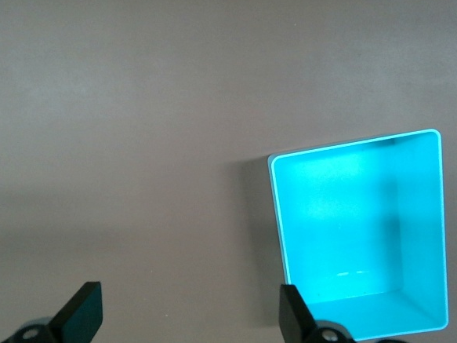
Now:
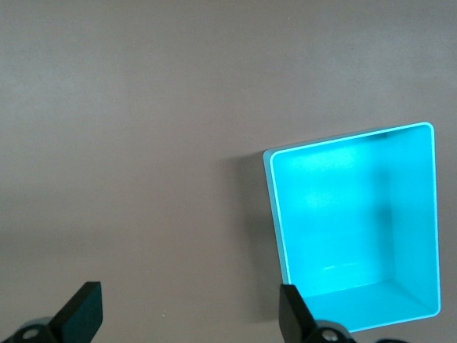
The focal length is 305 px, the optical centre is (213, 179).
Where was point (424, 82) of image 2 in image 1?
[434, 89]
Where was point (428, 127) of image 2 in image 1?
[435, 134]
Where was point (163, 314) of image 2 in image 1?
[166, 314]
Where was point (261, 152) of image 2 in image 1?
[266, 157]
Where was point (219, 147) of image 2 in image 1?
[225, 150]
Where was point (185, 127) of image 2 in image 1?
[191, 131]
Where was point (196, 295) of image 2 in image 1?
[199, 297]
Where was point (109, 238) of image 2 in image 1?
[116, 237]
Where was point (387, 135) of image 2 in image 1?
[395, 141]
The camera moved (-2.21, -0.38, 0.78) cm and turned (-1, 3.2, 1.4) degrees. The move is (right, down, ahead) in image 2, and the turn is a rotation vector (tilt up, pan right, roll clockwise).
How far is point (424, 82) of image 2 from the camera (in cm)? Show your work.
Same point in image 1: (434, 89)
Lens distortion: small
Corrected for the turn = (434, 89) rotated by (1, -3.2, -1.4) degrees = (408, 82)
Disparity in x = 408 − 424 = -16 px
Pixels from centre = 408 − 213 = 195 px
Depth = (focal length × move right − pixels from centre × move ahead) / disparity = (305 × (-2.21) − 195 × 0.78) / (-16) = (-674.05 − 152.1) / (-16) = -826.15 / (-16) = 51.6 cm
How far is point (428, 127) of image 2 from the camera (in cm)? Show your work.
Same point in image 1: (435, 134)
Lens distortion: small
Corrected for the turn = (435, 134) rotated by (1, -3.2, -1.4) degrees = (409, 125)
Disparity in x = 409 − 428 = -19 px
Pixels from centre = 409 − 213 = 196 px
Depth = (focal length × move right − pixels from centre × move ahead) / disparity = (305 × (-2.21) − 196 × 0.78) / (-19) = (-674.05 − 152.88) / (-19) = -826.93 / (-19) = 43.5 cm
